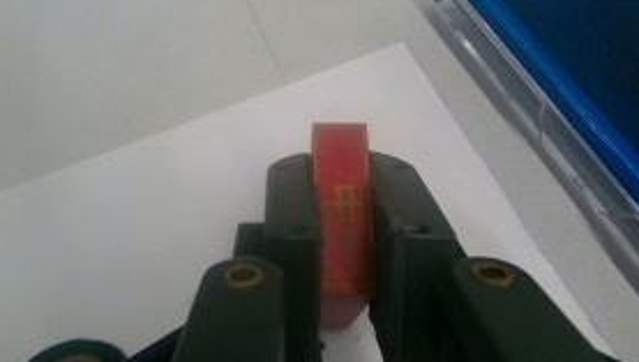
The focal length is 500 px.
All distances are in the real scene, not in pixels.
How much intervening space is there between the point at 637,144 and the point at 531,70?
0.03 meters

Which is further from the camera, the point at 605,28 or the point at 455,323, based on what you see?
the point at 605,28

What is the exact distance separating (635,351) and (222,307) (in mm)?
107

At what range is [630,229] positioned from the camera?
128mm

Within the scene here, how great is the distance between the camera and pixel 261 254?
79 millimetres

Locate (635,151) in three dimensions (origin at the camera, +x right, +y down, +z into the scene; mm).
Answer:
(77, -7, 126)

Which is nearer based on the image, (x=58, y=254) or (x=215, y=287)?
(x=215, y=287)

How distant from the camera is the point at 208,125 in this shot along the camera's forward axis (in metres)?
0.15

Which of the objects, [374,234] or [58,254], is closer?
[374,234]

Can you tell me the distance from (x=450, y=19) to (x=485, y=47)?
1.7cm

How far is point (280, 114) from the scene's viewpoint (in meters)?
0.15

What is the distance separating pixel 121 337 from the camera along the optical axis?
0.12 metres

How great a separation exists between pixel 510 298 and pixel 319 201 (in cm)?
3.5

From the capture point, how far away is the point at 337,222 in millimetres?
90

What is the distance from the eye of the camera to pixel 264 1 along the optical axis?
0.17m

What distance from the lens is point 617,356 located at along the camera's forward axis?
0.400ft

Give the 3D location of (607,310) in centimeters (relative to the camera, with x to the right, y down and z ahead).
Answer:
(7.0, 3.1, 12.6)

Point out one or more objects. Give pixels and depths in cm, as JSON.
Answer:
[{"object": "red stamp", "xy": [342, 194], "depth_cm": 9.3}, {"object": "white paper sheet", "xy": [116, 238], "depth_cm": 13.4}]
